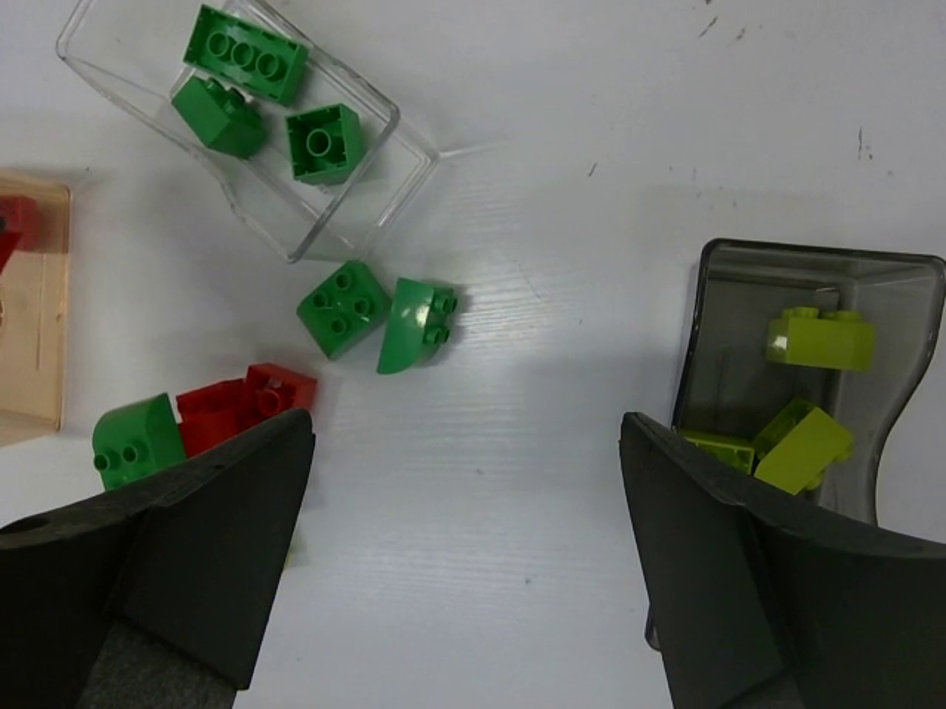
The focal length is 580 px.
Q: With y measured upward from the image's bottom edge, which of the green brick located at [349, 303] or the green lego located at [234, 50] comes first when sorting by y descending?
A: the green lego
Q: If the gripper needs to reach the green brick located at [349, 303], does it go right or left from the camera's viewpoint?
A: left
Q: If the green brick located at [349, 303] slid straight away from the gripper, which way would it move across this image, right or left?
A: left
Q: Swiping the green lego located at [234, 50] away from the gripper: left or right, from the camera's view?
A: left
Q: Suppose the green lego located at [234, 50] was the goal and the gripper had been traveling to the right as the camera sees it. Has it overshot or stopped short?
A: overshot
